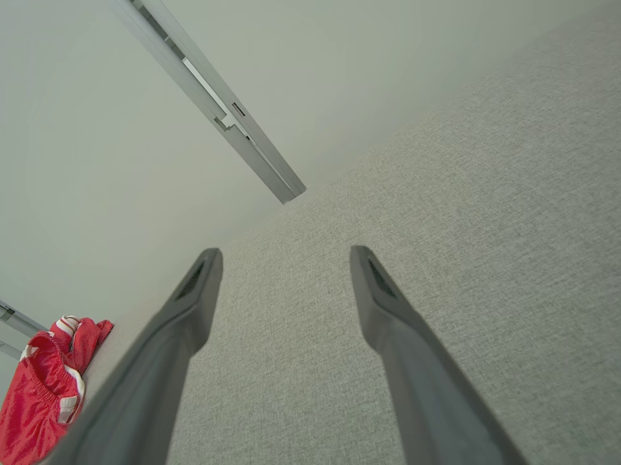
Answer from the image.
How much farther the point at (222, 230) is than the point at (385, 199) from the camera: 52.0 cm.
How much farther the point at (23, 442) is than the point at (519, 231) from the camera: 17.3 cm.
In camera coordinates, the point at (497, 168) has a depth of 27.2 cm.
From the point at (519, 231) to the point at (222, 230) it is 72.7 cm.
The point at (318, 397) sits 21.9 cm from the camera.
